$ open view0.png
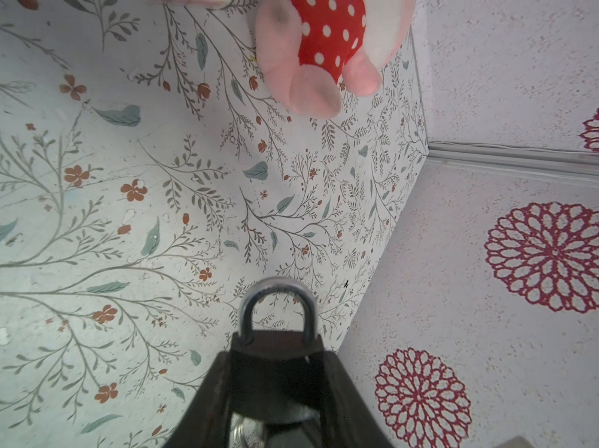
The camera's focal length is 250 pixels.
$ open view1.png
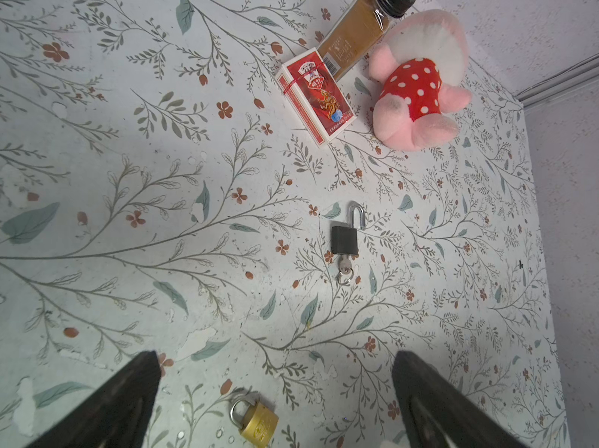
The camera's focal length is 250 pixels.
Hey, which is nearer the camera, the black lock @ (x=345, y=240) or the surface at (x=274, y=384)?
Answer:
The surface at (x=274, y=384)
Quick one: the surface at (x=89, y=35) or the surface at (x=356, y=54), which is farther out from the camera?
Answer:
The surface at (x=356, y=54)
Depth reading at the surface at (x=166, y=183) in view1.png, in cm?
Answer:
19.6 cm
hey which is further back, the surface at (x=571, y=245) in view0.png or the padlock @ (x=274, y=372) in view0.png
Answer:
The surface at (x=571, y=245) in view0.png
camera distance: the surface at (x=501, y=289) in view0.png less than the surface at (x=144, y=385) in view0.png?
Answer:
No
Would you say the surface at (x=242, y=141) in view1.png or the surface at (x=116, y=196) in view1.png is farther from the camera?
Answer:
The surface at (x=242, y=141) in view1.png
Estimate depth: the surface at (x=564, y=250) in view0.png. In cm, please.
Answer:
53.1 cm
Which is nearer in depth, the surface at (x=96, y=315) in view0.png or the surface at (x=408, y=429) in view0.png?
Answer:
The surface at (x=96, y=315) in view0.png
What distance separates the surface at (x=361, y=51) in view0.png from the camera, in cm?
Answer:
24.2 cm
